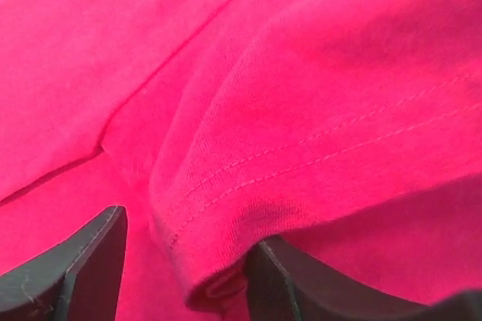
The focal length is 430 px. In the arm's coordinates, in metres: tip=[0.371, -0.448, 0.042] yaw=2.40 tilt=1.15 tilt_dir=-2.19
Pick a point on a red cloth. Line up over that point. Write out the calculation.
Red cloth: at (242, 74)
Going straight down, the gripper lands at: (178, 219)
Offset right in the image ≈ 0.026 m
Offset up in the image ≈ 0.046 m
Image right, in the arm's axes = (cos(yaw), sin(yaw)) = (cos(2.40), sin(2.40)) = (-0.737, 0.675)
Image up, in the arm's axes = (-sin(yaw), cos(yaw)) = (-0.675, -0.737)
Move = offset right × image right + offset up × image up = 0.026 × (-0.737, 0.675) + 0.046 × (-0.675, -0.737) = (-0.050, -0.016) m
Goal = tip + move = (0.371, -0.448) + (-0.050, -0.016) = (0.321, -0.464) m
Length of the move = √((-0.050)² + (-0.016)²) = 0.052 m
Lined up to begin with (within 0.02 m)? 0.052 ≥ 0.02, so no
